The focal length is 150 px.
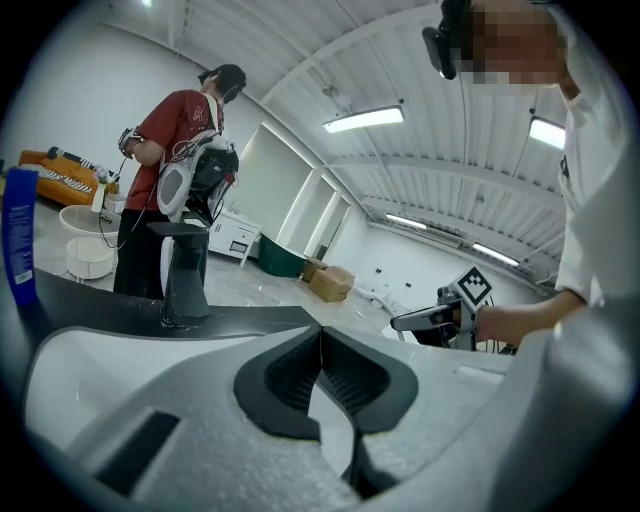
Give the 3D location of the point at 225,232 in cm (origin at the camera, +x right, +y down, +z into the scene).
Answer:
(-147.2, -30.7, 213.0)

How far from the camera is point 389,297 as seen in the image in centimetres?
460.9

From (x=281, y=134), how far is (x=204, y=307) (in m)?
3.453

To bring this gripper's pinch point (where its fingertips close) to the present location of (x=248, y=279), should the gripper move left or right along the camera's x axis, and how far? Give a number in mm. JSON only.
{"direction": "left", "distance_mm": 1118}

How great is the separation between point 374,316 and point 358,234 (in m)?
2.776

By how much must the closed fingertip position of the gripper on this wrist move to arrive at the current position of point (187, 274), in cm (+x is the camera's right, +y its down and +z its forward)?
(-20.6, -2.0, 7.3)

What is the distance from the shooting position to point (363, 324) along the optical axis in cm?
260.0

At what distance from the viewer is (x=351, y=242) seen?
501.0 centimetres

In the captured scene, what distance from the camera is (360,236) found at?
17.005ft

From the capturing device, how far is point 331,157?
3.147m

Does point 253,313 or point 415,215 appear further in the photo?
point 415,215

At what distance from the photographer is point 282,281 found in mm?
2868

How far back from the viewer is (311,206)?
3.791m

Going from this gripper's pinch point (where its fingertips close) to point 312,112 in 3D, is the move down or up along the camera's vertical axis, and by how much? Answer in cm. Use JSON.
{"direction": "up", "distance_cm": 236.9}

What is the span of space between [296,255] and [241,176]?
6.123ft

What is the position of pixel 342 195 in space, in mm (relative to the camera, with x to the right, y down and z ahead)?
(658, -1649, 4210)

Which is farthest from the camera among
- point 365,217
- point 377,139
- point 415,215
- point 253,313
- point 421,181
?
point 365,217

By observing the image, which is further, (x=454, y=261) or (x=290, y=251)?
(x=454, y=261)

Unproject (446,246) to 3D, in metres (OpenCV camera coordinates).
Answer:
(3.686, -0.164, 3.650)

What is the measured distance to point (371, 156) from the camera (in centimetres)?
249.0

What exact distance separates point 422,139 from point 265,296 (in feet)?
10.135

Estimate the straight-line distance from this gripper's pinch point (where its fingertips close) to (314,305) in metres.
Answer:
2.555

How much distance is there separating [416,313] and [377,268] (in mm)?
5150

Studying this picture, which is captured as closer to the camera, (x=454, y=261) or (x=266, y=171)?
(x=266, y=171)

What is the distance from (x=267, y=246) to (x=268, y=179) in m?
1.371

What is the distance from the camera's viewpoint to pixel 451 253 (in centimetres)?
373.0

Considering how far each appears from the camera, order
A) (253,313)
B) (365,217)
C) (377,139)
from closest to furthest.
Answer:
(253,313)
(377,139)
(365,217)
